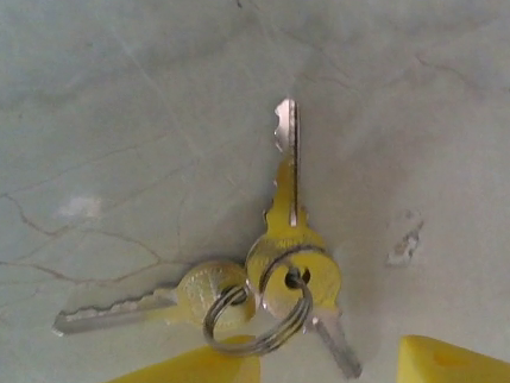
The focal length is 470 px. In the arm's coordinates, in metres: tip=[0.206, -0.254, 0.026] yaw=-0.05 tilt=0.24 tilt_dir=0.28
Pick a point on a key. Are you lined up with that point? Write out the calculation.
Key: pixel (290, 252)
Going straight down, the gripper lands at: (318, 329)
Gap right in the image: about -0.005 m
Gap up in the image: about 0.021 m
Image right, in the arm's axes = (cos(yaw), sin(yaw)) = (cos(-0.05), sin(-0.05)) = (0.999, -0.050)
Image up, in the arm's axes = (-sin(yaw), cos(yaw)) = (0.050, 0.999)
Move = gap right * image right + gap up * image up = -0.005 * (0.999, -0.050) + 0.021 * (0.050, 0.999) = (-0.004, 0.021) m
Target = tip + move = (0.206, -0.254) + (-0.004, 0.021) = (0.202, -0.233) m
Length of the move = sqrt((-0.004)^2 + 0.021^2) = 0.021 m
Lined up (within 0.02 m)? 0.021 >= 0.02, so no
